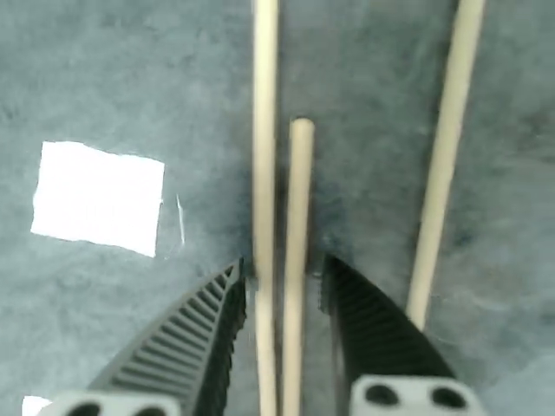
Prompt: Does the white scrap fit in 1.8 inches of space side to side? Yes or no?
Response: yes

